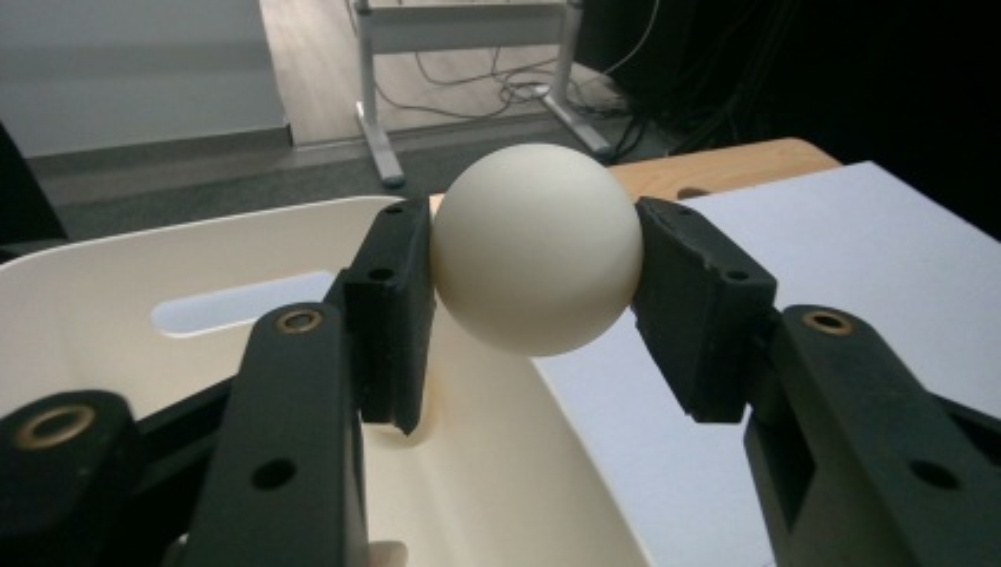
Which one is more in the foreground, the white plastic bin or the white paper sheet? white plastic bin
